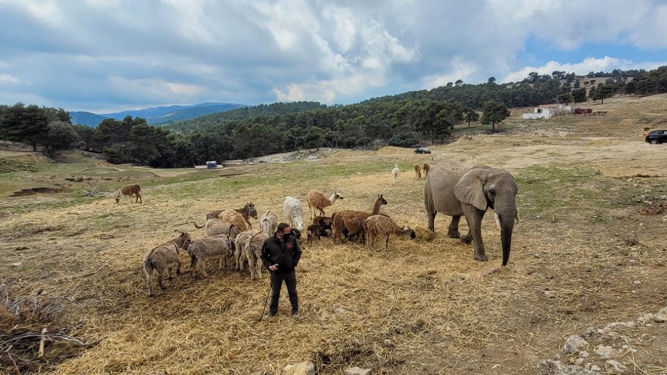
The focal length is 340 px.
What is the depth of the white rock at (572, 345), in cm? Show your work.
Opposite edges: (561, 353), (587, 342)
Real size ≈ 38.4 cm
Apparent size = √((587 − 561)² + (353 − 342)²) = 28 px
Distance from the camera = focal length × real size / apparent size = 340 × 38.4 / 28 = 466.3 cm
